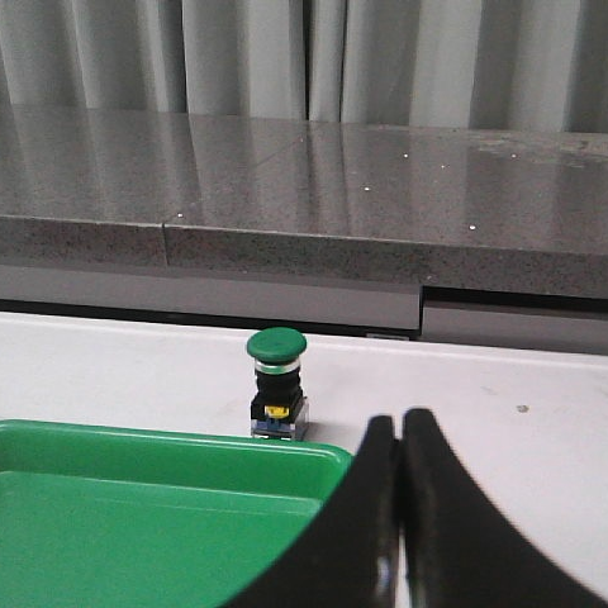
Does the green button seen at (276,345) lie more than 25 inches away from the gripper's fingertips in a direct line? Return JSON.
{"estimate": false}
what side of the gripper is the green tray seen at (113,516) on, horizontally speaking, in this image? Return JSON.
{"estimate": "left"}
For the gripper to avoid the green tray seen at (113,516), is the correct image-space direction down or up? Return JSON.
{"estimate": "up"}
